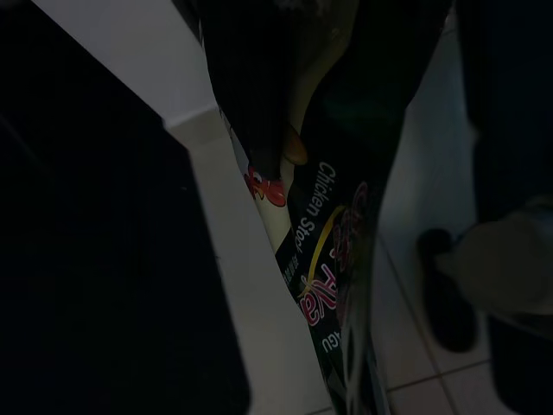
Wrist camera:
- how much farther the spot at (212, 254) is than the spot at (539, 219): 427 mm
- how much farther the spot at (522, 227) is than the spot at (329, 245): 196 mm
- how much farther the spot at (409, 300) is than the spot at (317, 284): 493 mm
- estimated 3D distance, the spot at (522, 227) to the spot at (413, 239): 331 mm
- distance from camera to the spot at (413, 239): 595 mm
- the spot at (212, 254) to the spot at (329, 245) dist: 641 mm
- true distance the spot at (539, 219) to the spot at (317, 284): 262 mm
